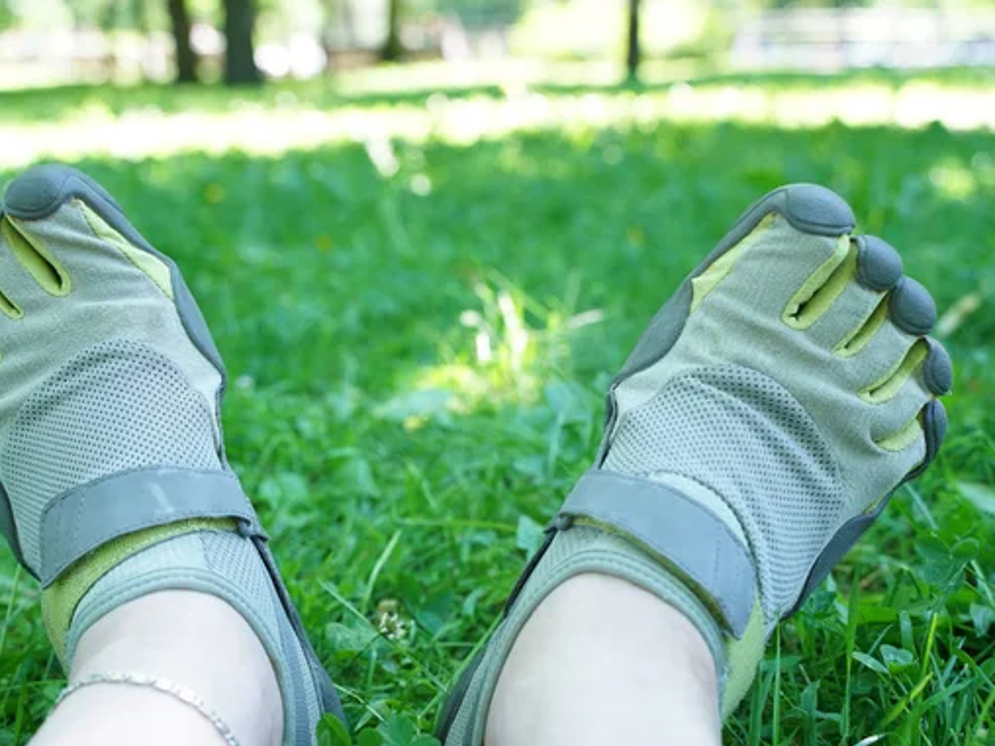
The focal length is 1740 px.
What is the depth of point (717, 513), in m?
0.51
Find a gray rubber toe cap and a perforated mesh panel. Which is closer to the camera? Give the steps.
Gray rubber toe cap: at (49, 190), depth ~ 59.2 cm
Perforated mesh panel: at (743, 466), depth ~ 53.6 cm
Depths: 53.6 < 59.2
Answer: perforated mesh panel
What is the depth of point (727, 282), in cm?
59.0
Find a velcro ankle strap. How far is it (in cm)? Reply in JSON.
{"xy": [136, 510], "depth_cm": 51.5}
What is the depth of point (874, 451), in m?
0.56
